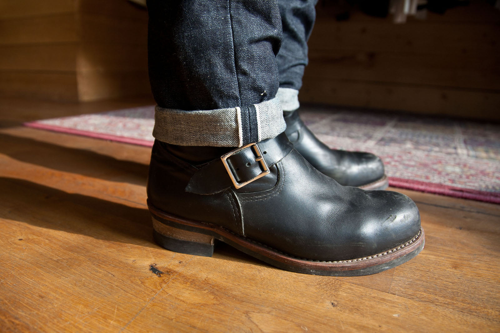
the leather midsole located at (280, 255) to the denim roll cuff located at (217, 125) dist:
16 cm
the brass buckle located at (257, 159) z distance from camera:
47 cm
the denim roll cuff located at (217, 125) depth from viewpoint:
46 cm
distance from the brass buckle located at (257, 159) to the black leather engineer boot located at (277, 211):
6 cm
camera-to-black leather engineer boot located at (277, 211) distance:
48 cm
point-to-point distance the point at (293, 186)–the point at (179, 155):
14 cm
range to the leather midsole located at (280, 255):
49 cm
